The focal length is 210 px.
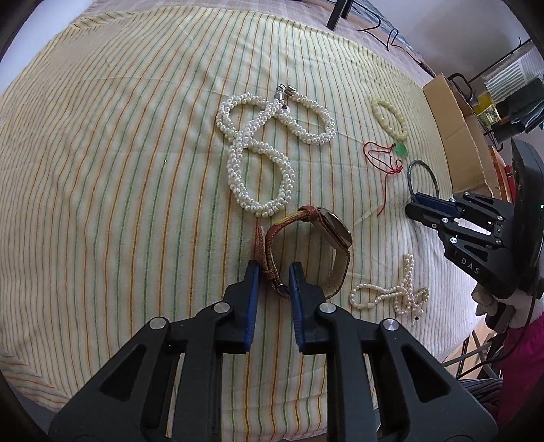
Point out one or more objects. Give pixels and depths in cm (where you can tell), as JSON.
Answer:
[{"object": "striped cloth", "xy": [119, 169], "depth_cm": 10.6}, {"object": "thin pearl strand", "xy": [390, 292]}, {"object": "thick pearl necklace", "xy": [261, 153]}, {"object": "brown-strapped watch", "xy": [326, 234], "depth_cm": 12.8}]

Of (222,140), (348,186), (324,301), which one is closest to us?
(324,301)

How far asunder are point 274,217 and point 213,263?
48 mm

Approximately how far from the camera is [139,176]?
11.0cm

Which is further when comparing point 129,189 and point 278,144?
point 278,144

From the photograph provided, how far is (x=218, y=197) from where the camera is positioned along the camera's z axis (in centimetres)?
12.5

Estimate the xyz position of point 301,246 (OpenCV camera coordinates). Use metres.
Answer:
(0.018, 0.021, 0.135)

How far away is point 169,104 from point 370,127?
0.614ft

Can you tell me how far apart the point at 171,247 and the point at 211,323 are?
6.2 cm

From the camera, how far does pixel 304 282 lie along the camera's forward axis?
0.10 meters

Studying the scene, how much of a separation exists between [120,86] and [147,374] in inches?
7.47

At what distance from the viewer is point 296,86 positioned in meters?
0.17

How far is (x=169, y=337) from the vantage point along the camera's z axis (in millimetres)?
57

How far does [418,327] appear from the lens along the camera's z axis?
15.6 centimetres

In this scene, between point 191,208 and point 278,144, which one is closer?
point 191,208

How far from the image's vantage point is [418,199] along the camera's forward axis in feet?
0.58

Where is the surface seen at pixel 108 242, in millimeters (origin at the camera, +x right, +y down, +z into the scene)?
(-98, 17, 96)

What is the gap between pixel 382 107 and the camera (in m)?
0.21
